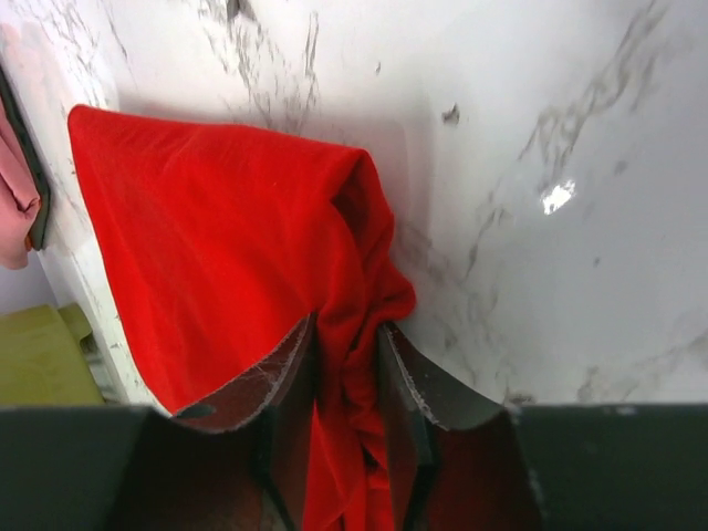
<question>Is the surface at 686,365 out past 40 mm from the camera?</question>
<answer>Yep</answer>
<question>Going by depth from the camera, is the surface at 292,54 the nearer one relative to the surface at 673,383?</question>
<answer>Nope</answer>
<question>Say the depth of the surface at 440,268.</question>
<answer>128 mm</answer>
